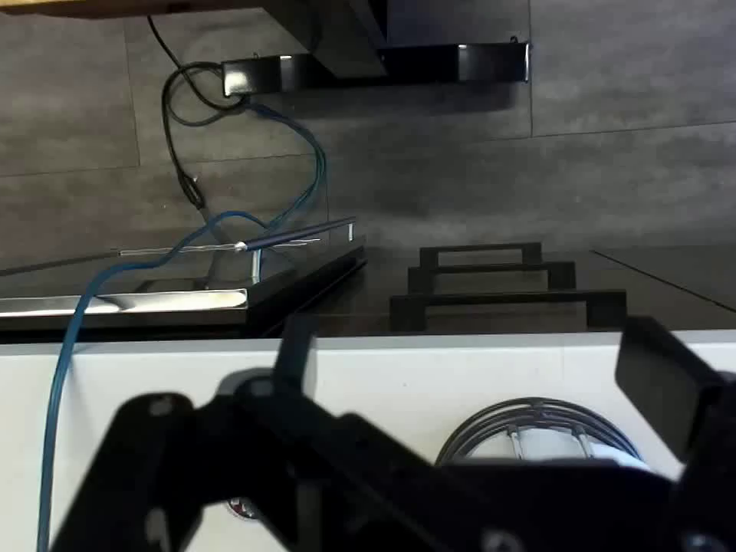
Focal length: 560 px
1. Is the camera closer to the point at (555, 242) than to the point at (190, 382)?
no
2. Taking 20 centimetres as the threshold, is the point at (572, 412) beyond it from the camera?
yes
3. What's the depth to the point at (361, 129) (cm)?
128.4 centimetres
